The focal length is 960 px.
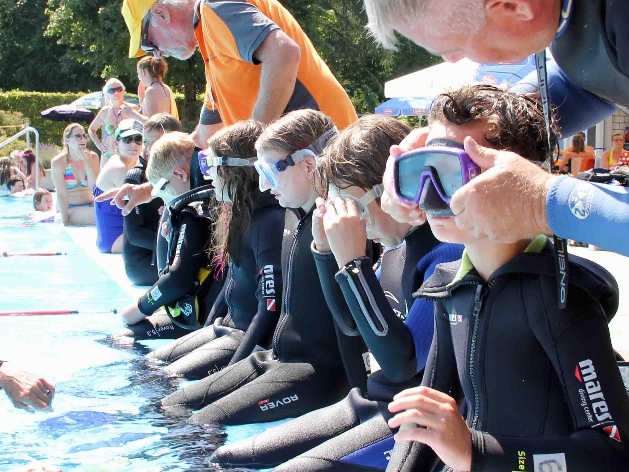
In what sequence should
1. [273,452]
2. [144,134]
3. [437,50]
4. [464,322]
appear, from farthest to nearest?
[144,134]
[273,452]
[464,322]
[437,50]

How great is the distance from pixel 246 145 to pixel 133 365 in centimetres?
174

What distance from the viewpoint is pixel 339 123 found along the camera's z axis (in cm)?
501

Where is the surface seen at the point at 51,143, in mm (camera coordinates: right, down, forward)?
(-7970, -2822, 29657)

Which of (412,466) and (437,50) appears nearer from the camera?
(437,50)

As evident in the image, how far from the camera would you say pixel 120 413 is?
4.66m

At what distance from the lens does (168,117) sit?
7.94m

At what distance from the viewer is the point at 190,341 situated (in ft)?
18.3

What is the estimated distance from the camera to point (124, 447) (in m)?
4.13

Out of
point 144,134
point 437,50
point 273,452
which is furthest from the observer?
point 144,134

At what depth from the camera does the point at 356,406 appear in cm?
345

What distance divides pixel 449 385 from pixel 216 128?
345 cm

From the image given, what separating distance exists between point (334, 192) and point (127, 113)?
7.11 m

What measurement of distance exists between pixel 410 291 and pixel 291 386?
2.87 feet

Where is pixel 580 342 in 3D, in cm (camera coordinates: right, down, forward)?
(61, 25, 219)

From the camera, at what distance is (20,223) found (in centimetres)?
1432

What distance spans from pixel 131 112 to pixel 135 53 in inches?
155

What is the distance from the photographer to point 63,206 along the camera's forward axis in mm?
12508

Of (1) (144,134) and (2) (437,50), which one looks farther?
(1) (144,134)

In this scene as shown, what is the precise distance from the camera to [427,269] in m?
3.18

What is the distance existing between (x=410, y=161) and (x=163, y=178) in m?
4.04

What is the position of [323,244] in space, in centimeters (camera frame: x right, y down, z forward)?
(3, 3, 334)
